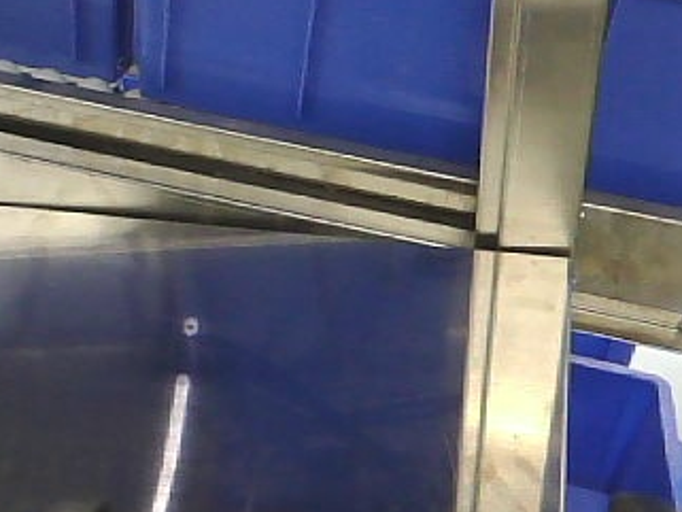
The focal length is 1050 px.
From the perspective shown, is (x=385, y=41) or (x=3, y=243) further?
(x=385, y=41)

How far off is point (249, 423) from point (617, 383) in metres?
0.870

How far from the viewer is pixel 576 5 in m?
0.582

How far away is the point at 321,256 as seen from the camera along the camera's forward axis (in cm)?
65.9

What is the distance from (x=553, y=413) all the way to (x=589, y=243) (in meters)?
0.225

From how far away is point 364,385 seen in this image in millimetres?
536

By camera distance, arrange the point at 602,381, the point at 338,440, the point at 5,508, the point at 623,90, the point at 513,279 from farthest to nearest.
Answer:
1. the point at 602,381
2. the point at 623,90
3. the point at 513,279
4. the point at 338,440
5. the point at 5,508

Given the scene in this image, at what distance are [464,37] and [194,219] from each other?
215 mm

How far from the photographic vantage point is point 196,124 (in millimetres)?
716

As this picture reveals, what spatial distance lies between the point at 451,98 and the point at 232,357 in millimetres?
267

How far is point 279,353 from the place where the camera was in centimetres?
56.2

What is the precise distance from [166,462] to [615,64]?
0.400 metres

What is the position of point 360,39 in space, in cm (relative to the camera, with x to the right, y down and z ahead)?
(1.3, -14.5, 71.6)

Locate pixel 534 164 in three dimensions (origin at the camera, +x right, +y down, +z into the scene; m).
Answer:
(0.116, -0.055, 0.633)

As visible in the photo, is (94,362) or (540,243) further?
(540,243)

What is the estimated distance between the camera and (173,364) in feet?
1.805

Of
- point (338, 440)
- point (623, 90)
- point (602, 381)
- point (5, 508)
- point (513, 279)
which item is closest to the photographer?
point (5, 508)

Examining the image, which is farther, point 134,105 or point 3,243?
point 134,105

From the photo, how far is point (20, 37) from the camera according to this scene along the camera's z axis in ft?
2.649

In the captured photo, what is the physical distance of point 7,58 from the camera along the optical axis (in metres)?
0.819

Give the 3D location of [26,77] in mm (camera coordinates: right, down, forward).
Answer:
(-218, -124, 743)

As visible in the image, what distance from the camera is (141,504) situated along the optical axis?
17.98 inches

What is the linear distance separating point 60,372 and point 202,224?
18.9 cm
